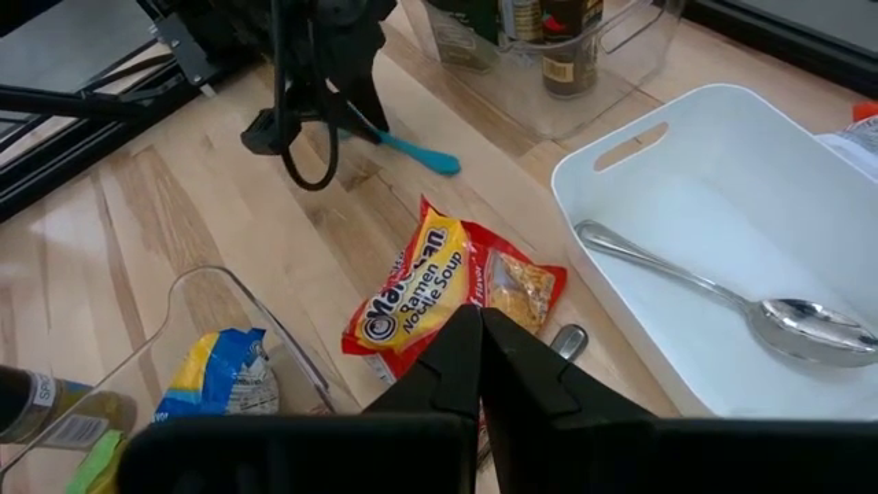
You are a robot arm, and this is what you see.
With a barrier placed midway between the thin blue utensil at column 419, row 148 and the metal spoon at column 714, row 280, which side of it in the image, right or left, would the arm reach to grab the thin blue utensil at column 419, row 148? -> left
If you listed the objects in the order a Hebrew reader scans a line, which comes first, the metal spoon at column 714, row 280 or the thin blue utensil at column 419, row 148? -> the metal spoon
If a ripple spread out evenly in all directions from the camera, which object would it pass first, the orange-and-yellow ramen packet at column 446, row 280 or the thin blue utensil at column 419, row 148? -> the orange-and-yellow ramen packet
